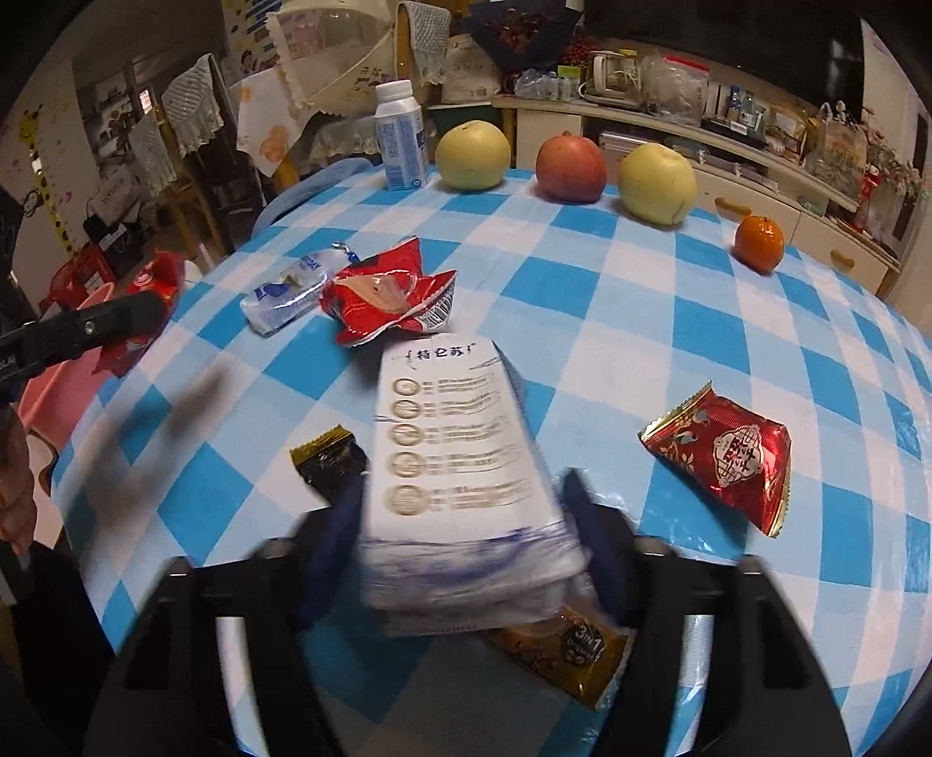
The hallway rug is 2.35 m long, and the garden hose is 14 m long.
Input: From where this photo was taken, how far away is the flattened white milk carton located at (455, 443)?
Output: 4.3 inches
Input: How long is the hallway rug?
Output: 2.35 m
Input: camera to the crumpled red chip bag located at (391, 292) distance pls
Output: 7.0 inches
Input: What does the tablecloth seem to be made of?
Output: Shiny plastic
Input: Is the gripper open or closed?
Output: The gripper is partly open, with its jaws apart.
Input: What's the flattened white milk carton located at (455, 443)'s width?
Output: 2.1 inches
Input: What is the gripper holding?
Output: It is holding a white carton between its jaws.
